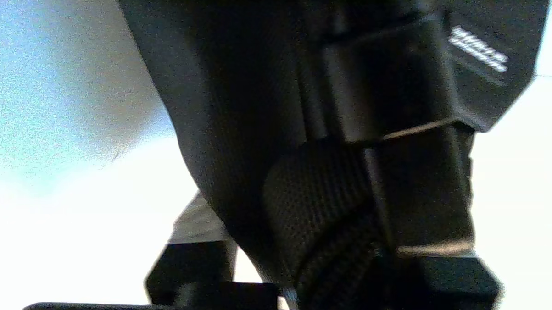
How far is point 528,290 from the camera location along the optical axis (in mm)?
482

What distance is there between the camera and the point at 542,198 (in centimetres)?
51.3

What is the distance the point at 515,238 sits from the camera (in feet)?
1.69

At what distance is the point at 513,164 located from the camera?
551 mm

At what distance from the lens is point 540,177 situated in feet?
1.72

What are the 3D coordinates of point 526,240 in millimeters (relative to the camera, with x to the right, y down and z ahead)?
(434, 149, 505)

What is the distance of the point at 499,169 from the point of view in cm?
56.2

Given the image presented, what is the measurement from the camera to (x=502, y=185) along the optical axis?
55.1cm

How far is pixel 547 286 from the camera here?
1.550ft

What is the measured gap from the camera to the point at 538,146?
0.54 meters

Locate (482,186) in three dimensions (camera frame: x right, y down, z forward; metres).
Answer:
(0.399, 0.062, 0.568)
